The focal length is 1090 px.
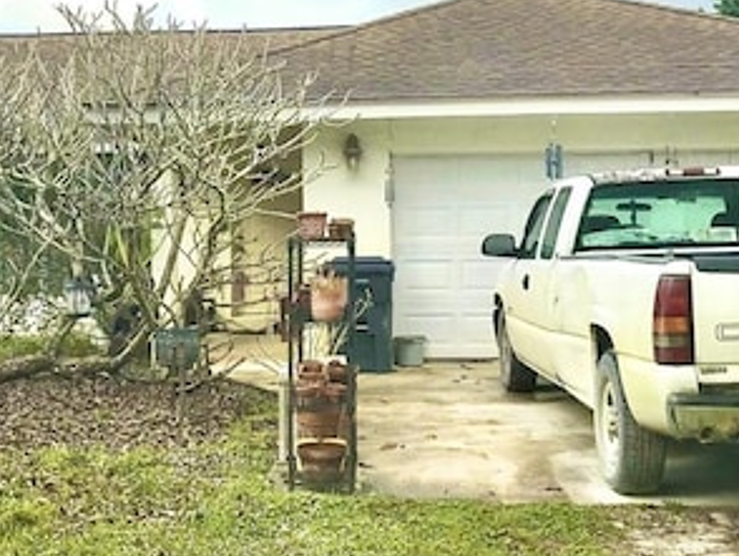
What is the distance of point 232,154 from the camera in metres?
8.15

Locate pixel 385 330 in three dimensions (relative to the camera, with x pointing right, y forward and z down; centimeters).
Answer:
(15, 1064, 49)

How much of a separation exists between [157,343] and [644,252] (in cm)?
377

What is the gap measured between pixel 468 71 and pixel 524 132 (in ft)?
2.84

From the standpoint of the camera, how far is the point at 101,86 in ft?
27.7

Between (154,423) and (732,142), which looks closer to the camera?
(154,423)

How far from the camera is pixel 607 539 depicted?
5.14 meters

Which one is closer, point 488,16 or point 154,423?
point 154,423

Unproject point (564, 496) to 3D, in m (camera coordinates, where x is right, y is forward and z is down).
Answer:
(1.01, 5.91, 1.12)

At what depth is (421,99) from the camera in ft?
34.9

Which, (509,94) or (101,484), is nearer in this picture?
(101,484)

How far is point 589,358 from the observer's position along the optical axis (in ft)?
20.8

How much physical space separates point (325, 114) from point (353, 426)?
14.7 ft

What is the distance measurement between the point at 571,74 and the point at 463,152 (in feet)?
4.46

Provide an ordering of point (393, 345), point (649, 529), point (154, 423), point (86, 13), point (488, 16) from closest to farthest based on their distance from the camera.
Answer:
point (649, 529), point (154, 423), point (86, 13), point (393, 345), point (488, 16)

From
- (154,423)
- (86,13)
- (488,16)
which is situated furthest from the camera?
(488,16)

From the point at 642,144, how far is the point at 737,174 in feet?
13.6

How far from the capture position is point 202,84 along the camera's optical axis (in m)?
8.06

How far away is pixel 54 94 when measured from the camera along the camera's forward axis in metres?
8.32

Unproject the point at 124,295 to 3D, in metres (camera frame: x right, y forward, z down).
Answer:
(-2.00, 8.82, 0.14)

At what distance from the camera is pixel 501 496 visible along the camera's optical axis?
590 centimetres

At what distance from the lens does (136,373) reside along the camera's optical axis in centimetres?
873

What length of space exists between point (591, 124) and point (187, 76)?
15.4ft
